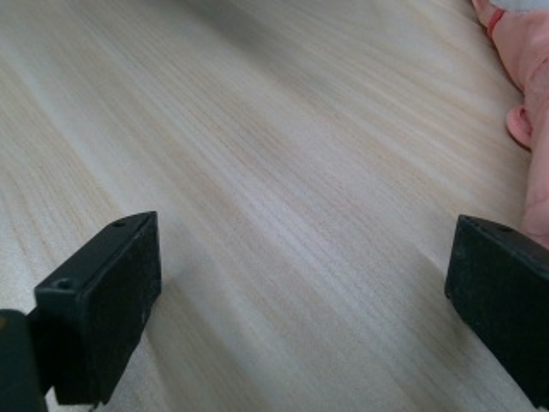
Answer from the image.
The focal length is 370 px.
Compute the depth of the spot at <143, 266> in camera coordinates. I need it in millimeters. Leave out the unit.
79
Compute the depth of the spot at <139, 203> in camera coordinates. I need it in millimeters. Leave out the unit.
115
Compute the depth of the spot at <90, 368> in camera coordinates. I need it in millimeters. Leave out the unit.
60
